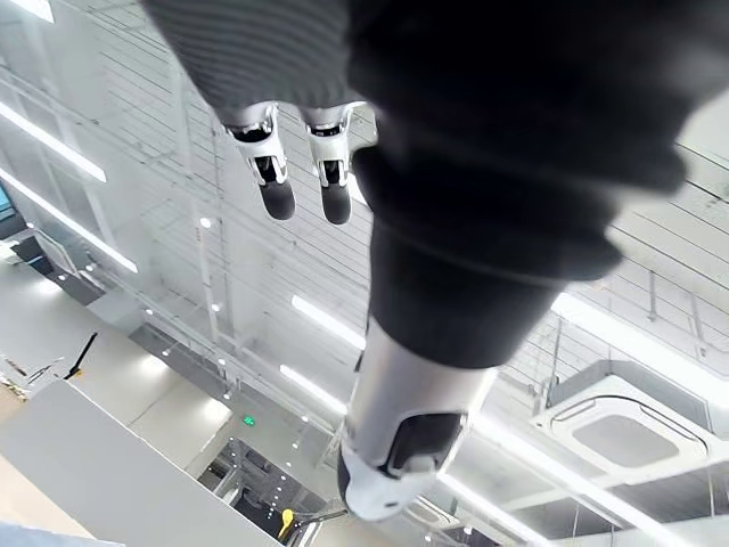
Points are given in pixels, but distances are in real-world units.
**Question:** Tell me how far it is between pixel (337, 202) and pixel (597, 70). A rough figure will do.
**Answer:** Close to 17 cm.

**Question:** Measure how far pixel (444, 141) and pixel (453, 449) are from each other. A rough figure will do.
**Answer:** My estimate is 15 cm.

**Question:** How far do you reckon pixel (106, 471) is from pixel (567, 162)? A rough figure will do.
**Answer:** Estimated: 120 cm.

**Question:** Less than 30 cm from the camera: is that where pixel (453, 449) is? Reply YES or NO.
**Answer:** YES.

